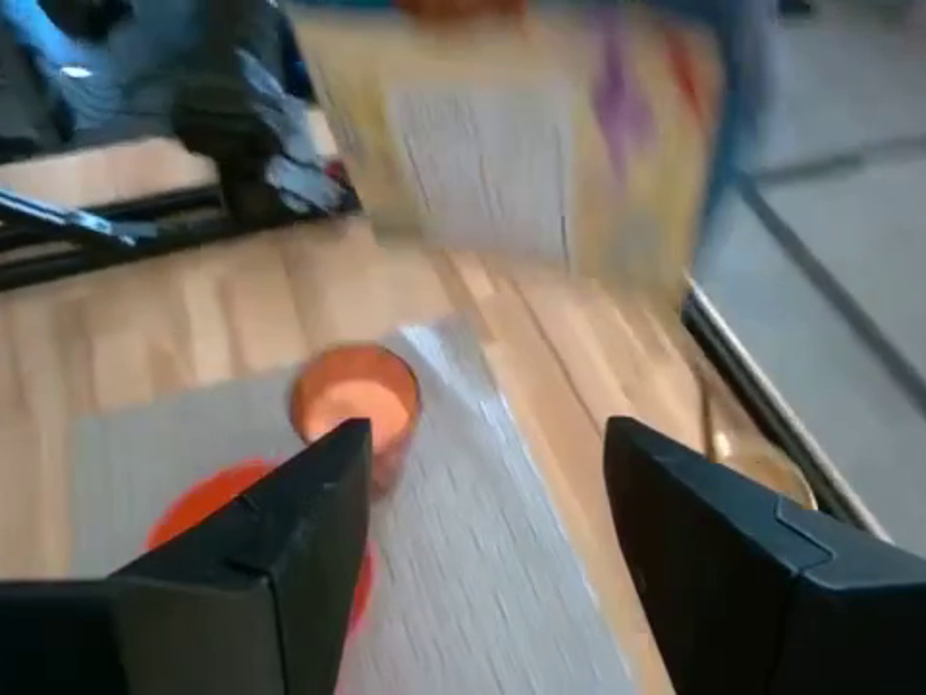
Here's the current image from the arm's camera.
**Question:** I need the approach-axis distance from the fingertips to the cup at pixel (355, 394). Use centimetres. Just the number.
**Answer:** 32.9

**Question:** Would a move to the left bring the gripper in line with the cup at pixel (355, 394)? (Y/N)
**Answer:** Y.

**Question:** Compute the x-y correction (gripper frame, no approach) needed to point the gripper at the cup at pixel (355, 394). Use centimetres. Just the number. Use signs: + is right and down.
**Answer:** (-7.7, 14.1)

